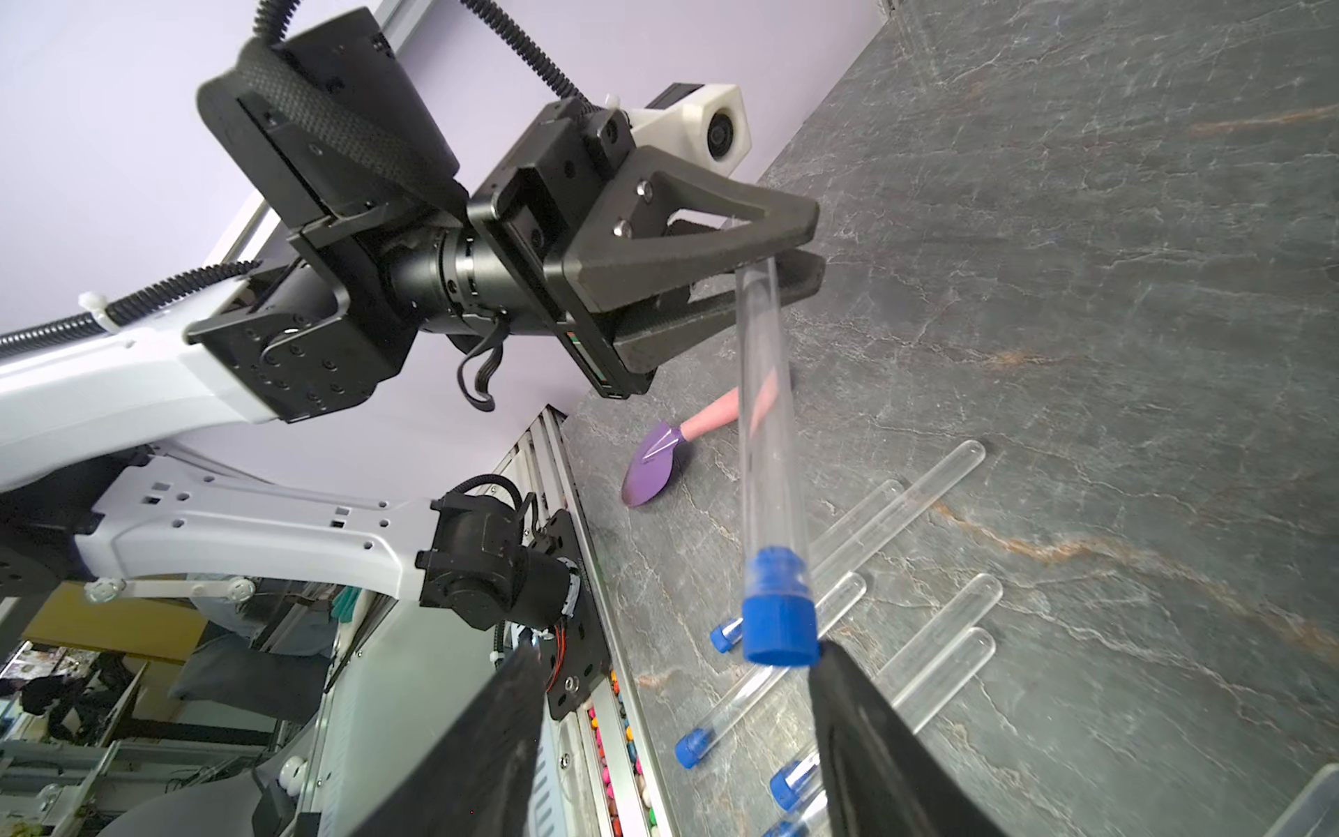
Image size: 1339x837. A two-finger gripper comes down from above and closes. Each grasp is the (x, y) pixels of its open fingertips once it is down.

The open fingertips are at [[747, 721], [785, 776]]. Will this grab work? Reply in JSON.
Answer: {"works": false, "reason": "misses"}

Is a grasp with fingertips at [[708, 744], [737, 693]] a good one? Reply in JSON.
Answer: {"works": false, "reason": "finger_hits_object"}

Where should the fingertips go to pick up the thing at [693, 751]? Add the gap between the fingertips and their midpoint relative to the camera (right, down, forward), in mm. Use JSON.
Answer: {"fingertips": [[686, 724], [714, 774]], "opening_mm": 35, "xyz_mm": [17, 206, 304]}

